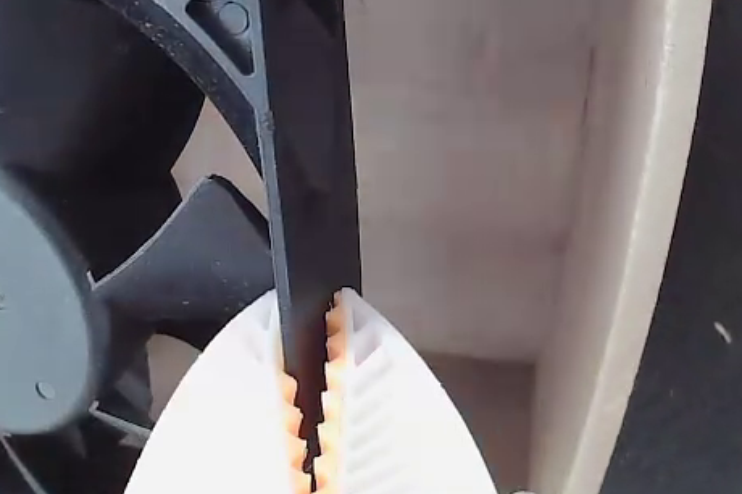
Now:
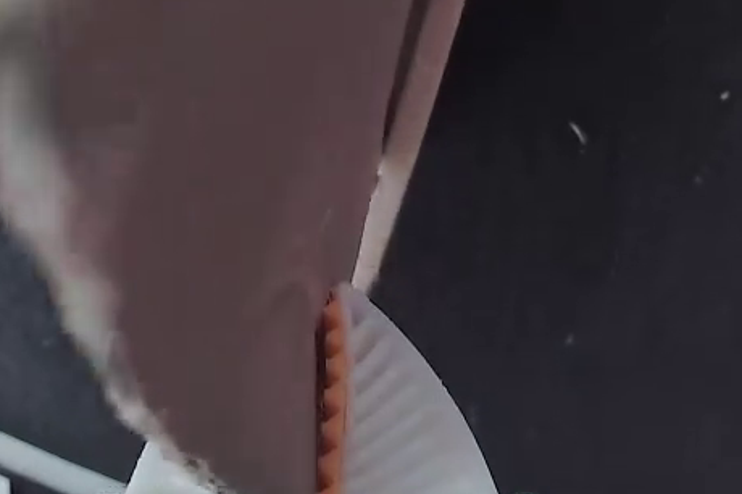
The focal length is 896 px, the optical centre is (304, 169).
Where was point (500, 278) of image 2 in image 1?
[650, 478]
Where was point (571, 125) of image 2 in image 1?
[716, 325]
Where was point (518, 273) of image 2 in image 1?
[668, 471]
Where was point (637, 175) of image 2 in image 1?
out of view
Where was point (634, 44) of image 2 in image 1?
out of view
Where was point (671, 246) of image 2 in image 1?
out of view
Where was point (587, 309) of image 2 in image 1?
[736, 488]
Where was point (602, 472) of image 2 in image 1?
out of view
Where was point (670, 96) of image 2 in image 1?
out of view
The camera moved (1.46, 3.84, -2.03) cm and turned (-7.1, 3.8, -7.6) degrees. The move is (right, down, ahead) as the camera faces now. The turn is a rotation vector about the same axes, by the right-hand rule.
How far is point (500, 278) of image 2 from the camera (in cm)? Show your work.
Same point in image 1: (650, 478)
Lens distortion: too large to triangulate
Depth ≈ 25.6 cm
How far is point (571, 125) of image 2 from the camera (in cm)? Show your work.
Same point in image 1: (716, 325)
Lens distortion: too large to triangulate
Depth ≈ 23.2 cm
